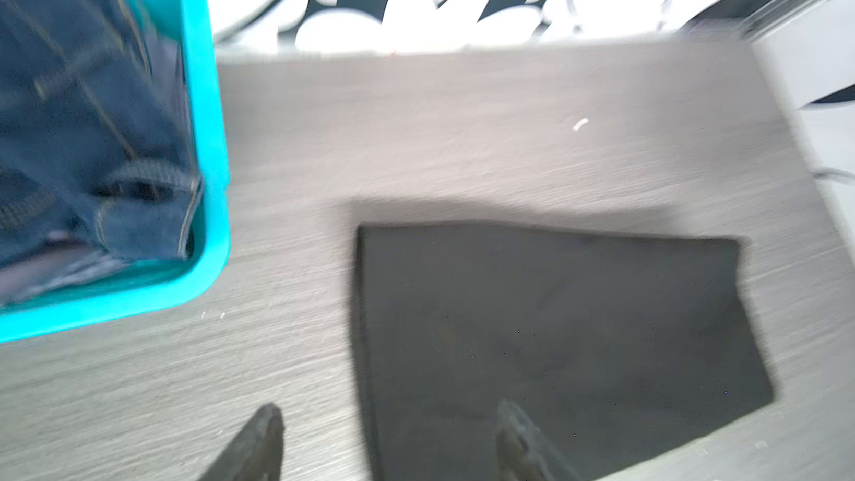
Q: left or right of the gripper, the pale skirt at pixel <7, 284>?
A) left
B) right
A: A
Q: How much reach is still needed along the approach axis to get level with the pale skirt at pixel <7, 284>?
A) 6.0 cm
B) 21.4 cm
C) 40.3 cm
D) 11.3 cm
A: D
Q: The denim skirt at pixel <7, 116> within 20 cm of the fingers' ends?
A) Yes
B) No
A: B
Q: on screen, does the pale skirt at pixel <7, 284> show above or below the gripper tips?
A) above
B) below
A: A
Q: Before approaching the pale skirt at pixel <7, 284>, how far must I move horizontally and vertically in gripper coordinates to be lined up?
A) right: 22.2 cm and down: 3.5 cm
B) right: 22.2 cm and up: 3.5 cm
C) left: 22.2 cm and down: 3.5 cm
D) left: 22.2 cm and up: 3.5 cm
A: C
